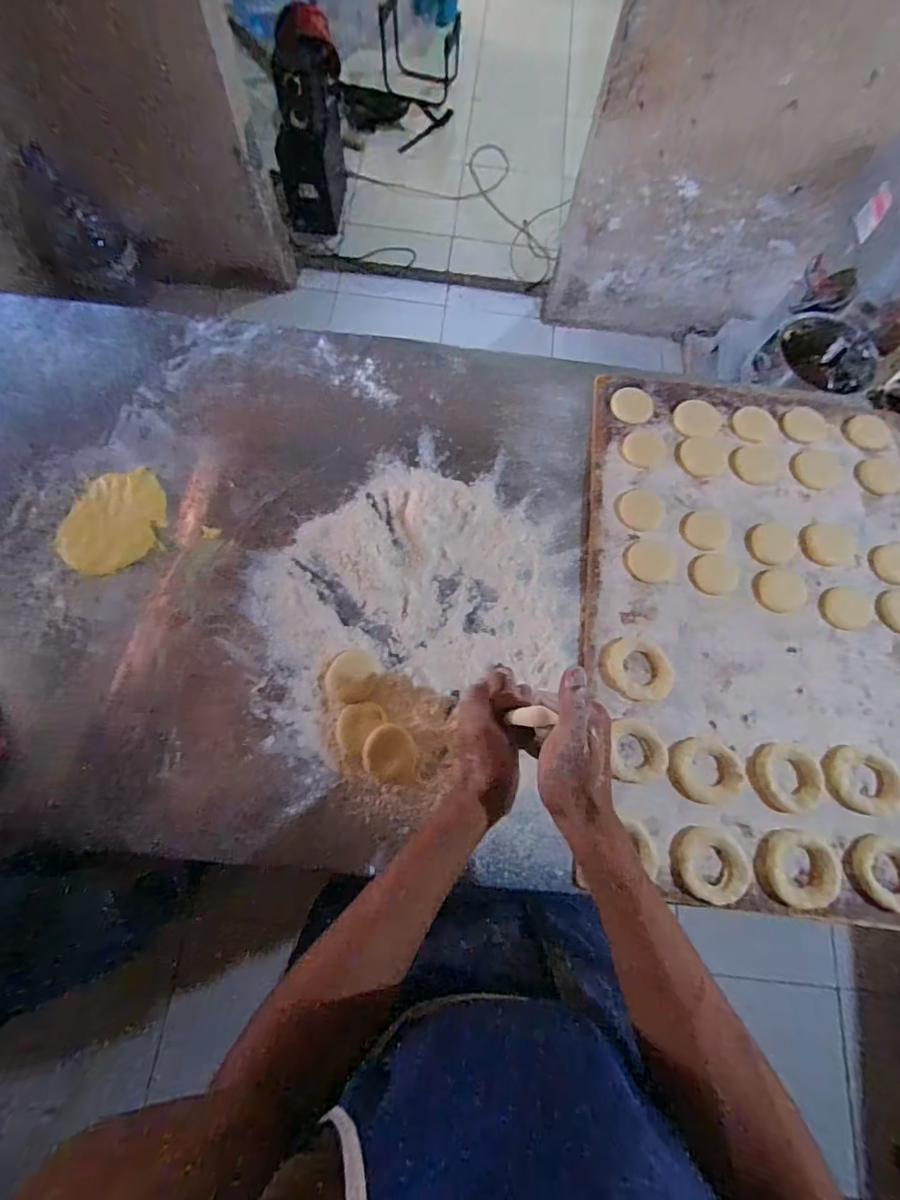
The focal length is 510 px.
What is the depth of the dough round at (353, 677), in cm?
53.2
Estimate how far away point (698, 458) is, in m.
0.622
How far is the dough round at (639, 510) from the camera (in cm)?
59.9
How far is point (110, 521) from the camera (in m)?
0.559
